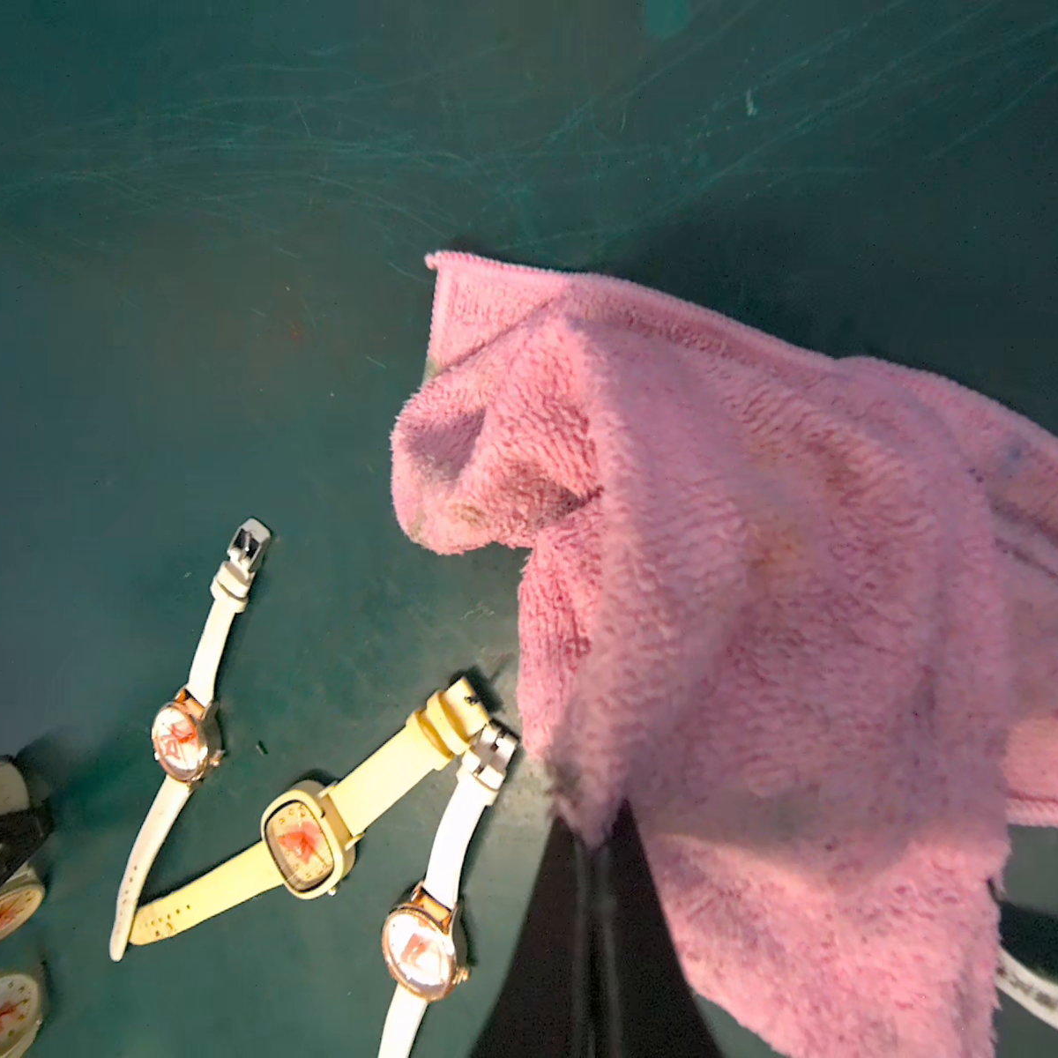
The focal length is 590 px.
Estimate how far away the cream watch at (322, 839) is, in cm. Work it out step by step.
Actual span ≈ 3.4 cm
Edge pixels: (284, 792), (348, 871)
Apparent span = √((348 − 284)² + (871 − 792)²) = 102 px
Depth = focal length × actual span ÷ apparent span = 590 × 3.4 ÷ 102 = 19.7 cm
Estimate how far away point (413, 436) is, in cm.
16.5
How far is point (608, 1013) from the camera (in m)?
0.062
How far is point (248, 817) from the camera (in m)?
0.226
